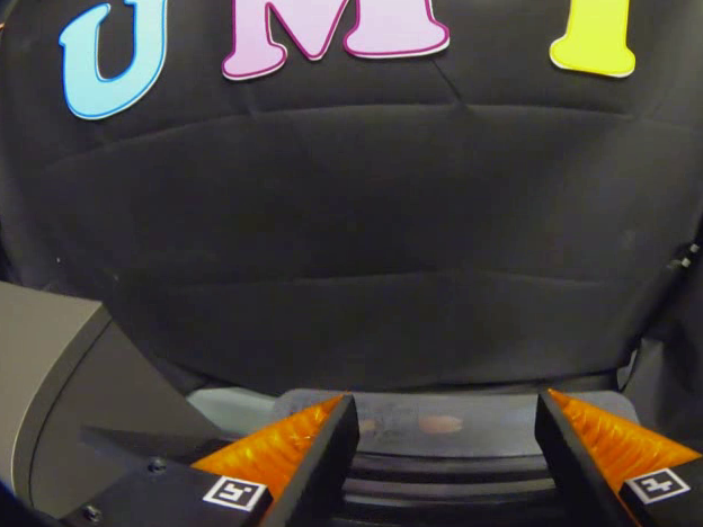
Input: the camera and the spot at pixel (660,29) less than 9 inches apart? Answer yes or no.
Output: no
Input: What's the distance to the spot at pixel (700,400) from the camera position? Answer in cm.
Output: ~47 centimetres
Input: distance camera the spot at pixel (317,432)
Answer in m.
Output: ~0.12 metres
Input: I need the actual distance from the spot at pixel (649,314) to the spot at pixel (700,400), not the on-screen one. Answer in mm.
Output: ~270 millimetres
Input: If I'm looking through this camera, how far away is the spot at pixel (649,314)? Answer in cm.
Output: ~61 centimetres
